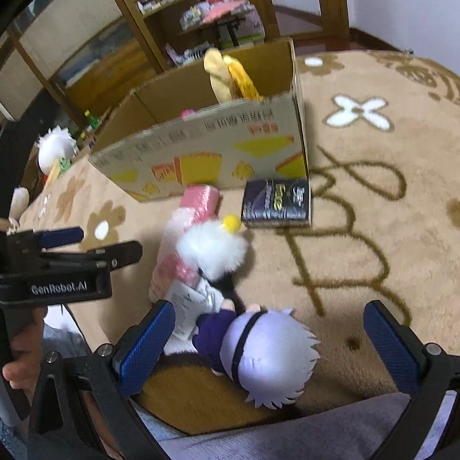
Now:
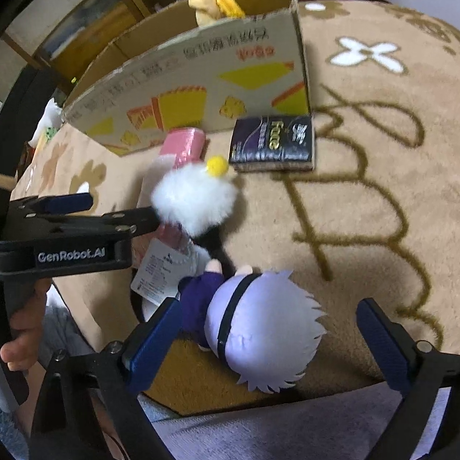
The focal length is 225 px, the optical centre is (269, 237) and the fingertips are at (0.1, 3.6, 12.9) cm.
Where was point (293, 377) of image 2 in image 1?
[293, 394]
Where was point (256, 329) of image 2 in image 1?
[264, 352]
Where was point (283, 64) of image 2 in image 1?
[285, 138]
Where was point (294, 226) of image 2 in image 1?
[294, 273]
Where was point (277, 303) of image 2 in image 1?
[281, 332]
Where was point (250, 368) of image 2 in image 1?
[258, 385]
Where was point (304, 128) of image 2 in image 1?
[302, 191]
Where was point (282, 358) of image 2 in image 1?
[284, 376]
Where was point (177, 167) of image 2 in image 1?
[197, 222]
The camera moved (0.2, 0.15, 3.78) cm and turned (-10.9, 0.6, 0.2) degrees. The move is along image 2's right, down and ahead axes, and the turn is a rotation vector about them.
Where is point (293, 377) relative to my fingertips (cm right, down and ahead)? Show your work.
Match in image 1: (293, 394)
Lens distortion: too large to triangulate
Estimated depth: about 12.1 cm
Right of the camera: about 1.5 cm
Down from the camera: about 8.8 cm
Offset = (right, down, depth) - fingertips = (1.5, 8.8, 12.1) - (0.1, 3.6, 12.9) = (1.4, 5.2, -0.8) cm
Between the fingers? no
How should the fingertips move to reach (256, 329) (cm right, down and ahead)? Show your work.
Match in image 1: (264, 352)
Lens distortion: too large to triangulate
Estimated depth: about 11.1 cm
Right of the camera: about -0.7 cm
Down from the camera: about 4.8 cm
Offset = (right, down, depth) - fingertips = (-0.7, 4.8, 11.1) - (0.1, 3.6, 12.9) = (-0.8, 1.2, -1.8) cm
Between the fingers? yes
